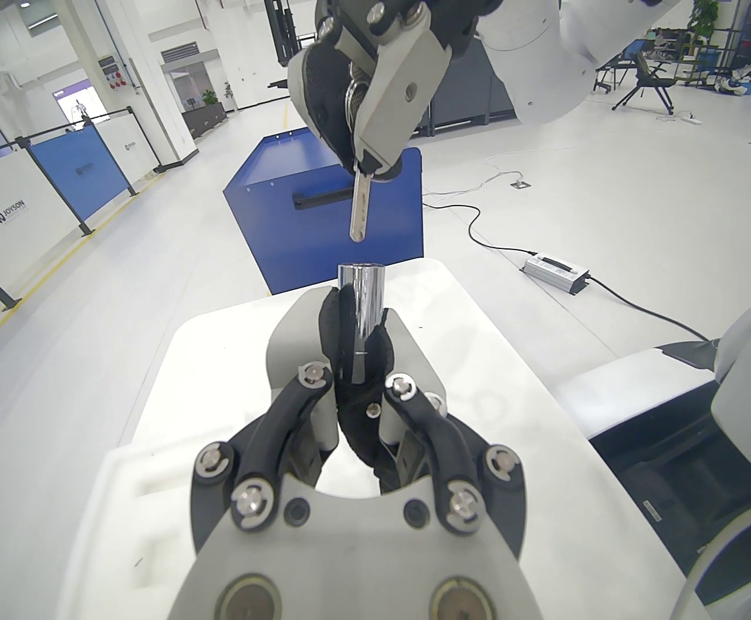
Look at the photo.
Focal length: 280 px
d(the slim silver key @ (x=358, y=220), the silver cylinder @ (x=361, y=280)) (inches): 1.0
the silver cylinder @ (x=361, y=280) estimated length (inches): 1.9
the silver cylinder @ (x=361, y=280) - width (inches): 0.6
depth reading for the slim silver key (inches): 4.6
